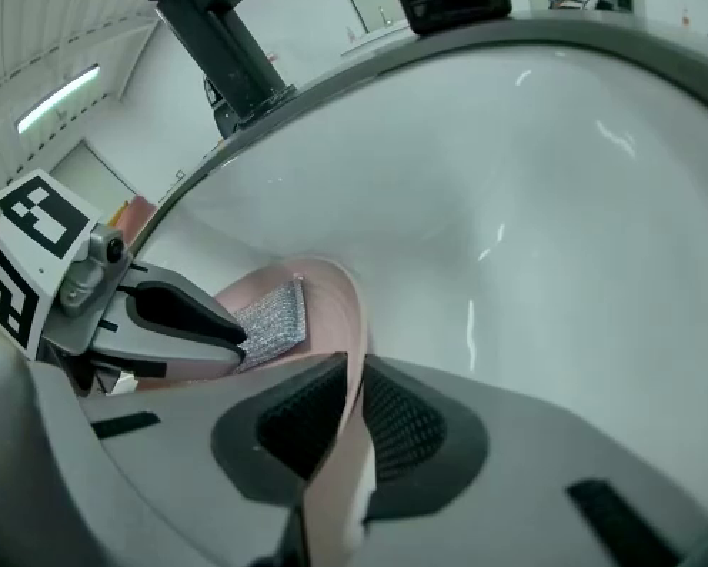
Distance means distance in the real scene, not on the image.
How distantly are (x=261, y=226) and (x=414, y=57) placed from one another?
0.20 meters

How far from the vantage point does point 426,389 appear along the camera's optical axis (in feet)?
0.25

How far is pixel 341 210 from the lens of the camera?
164 millimetres

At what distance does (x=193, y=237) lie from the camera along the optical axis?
245mm

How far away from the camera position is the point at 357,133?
4.88 inches

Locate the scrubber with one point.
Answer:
[271, 316]

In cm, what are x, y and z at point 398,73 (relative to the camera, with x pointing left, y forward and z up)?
(-2.7, 9.0, 12.1)

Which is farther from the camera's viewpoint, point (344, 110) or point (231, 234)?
point (231, 234)

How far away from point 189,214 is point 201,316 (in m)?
0.17

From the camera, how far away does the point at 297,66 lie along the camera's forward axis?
5.308ft

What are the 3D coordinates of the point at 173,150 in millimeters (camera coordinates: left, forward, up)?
(3205, 2687, 2220)

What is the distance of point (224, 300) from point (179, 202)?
151 mm

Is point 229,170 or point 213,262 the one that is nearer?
point 229,170

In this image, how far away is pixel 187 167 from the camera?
301.8 centimetres

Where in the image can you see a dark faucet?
[231, 20]

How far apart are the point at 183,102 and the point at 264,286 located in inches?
154.28

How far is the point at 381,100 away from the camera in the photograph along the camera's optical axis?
0.343 ft

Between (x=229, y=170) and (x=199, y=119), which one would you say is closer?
(x=229, y=170)

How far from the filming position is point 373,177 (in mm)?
142
